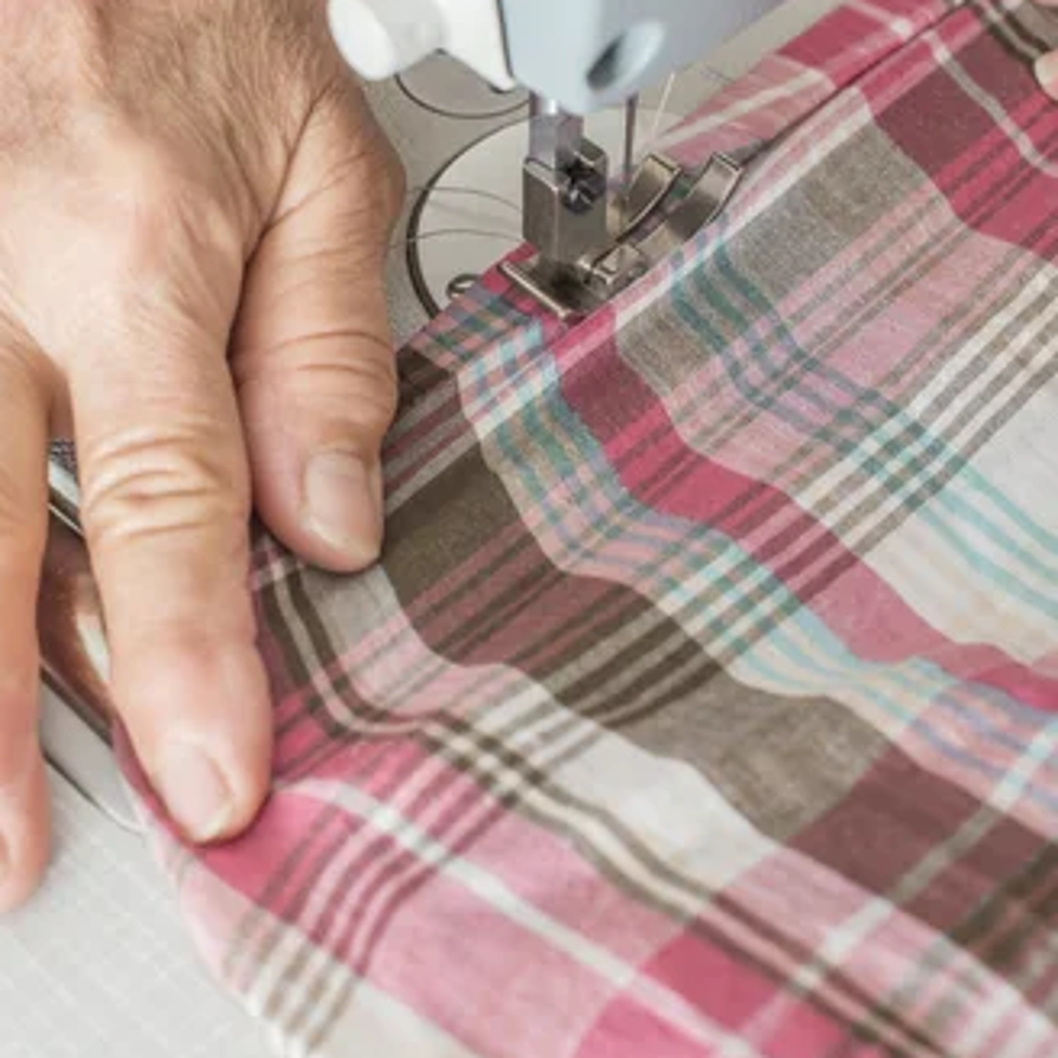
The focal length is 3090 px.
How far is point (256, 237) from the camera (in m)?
0.40
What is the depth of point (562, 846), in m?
0.34
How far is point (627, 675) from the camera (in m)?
0.36
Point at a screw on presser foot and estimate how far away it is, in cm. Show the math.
Location: (604, 211)
Endpoints: (504, 262), (733, 162)
Size in the image = √((733 − 504)² + (262 − 162)²) = 250 px
Physical size ≈ 3.1 cm
Distance from the camera = focal length × physical size / size in the image = 3090 × 3.1 / 250 = 38.3 cm
